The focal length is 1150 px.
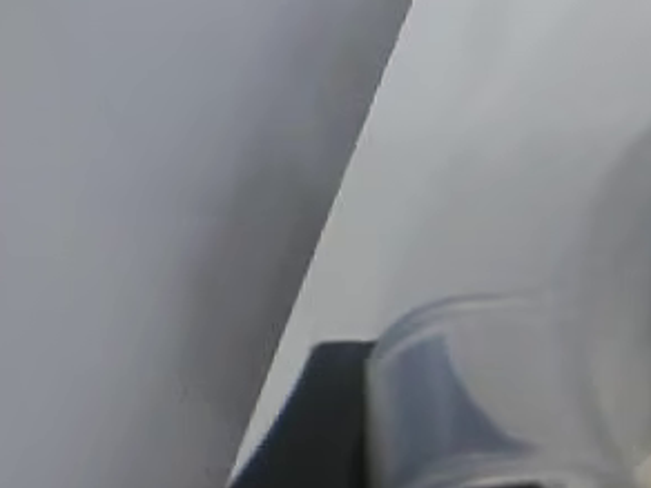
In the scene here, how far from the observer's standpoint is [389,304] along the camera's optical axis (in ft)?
1.455

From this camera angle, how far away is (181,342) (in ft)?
1.701

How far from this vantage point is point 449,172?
17.36 inches

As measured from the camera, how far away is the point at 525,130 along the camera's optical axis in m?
0.415

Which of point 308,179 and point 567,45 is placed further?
point 308,179

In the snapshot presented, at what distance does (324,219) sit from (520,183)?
0.160 metres

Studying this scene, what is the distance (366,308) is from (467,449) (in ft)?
1.171

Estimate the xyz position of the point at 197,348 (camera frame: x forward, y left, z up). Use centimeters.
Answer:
(52.4, 5.7, -4.6)

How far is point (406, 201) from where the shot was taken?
1.491ft

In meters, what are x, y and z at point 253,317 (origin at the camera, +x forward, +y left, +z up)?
(0.539, 0.033, -0.034)

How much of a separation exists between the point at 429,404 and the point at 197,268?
0.418 m

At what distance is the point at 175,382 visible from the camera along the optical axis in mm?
520

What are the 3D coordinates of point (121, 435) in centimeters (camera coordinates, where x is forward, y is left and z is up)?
(50.8, 8.7, -8.1)

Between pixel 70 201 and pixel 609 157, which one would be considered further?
pixel 70 201

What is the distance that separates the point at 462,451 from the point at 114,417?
42.5cm

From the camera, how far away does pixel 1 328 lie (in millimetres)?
468

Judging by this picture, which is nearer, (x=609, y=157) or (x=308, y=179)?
(x=609, y=157)

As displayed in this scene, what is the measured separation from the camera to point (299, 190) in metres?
0.543

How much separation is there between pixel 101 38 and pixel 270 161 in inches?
3.93

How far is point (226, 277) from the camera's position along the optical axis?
1.726 ft

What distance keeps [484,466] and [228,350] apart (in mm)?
445
